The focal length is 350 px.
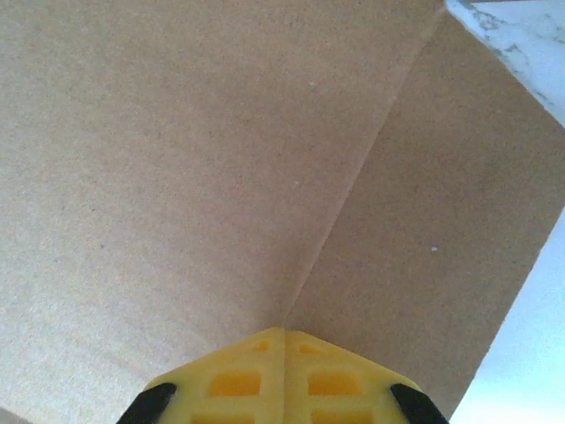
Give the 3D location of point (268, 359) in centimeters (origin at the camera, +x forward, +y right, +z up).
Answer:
(7.3, -0.3, -3.0)

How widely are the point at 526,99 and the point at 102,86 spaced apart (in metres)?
0.119

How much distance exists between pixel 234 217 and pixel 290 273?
22 mm

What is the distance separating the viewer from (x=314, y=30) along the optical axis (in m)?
0.096

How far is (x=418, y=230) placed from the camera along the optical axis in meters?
0.097

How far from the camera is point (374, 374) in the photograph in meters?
0.066

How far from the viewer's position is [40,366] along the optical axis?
0.345 ft

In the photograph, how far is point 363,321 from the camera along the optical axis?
0.322ft

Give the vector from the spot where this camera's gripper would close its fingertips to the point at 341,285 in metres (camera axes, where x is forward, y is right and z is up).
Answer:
(0.005, 0.016, 0.016)

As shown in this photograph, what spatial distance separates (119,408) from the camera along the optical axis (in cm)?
10.4

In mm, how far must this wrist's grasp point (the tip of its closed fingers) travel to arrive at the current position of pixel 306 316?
11

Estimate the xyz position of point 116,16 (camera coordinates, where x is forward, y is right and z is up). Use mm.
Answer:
(99, -48, 57)

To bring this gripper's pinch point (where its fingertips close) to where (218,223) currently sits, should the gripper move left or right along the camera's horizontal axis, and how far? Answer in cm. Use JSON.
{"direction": "left", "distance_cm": 1.9}

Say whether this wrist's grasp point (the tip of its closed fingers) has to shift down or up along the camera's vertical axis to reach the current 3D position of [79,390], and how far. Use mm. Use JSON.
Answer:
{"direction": "down", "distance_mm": 18}

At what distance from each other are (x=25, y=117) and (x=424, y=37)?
4.61 inches

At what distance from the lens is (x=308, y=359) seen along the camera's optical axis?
0.073m

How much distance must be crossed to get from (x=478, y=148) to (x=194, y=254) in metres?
0.085

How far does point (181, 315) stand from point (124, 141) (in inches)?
2.10

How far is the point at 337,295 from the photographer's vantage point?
0.098 m

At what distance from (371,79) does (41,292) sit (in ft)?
0.378

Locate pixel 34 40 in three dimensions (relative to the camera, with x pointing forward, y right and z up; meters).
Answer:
(0.101, -0.072, 0.051)

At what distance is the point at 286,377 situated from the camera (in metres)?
0.065
